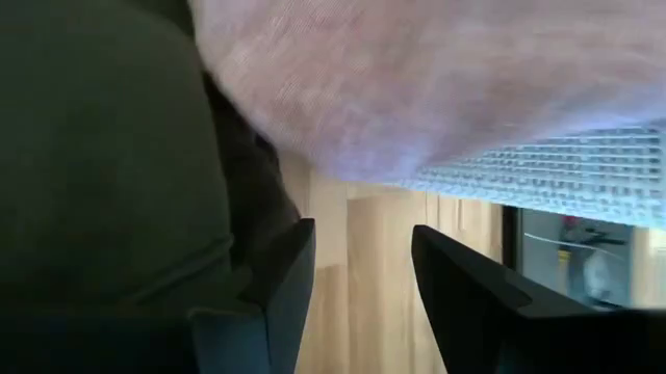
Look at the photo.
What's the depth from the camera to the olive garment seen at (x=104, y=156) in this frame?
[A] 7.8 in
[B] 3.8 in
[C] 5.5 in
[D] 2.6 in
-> B
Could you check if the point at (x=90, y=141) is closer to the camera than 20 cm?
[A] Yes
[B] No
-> A
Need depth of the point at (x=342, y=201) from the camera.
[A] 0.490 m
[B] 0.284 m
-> B
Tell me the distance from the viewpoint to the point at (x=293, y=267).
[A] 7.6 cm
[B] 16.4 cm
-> A
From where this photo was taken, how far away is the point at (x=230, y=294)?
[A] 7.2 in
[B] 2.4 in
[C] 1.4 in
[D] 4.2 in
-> B
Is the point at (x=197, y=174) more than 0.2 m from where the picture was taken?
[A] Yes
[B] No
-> B
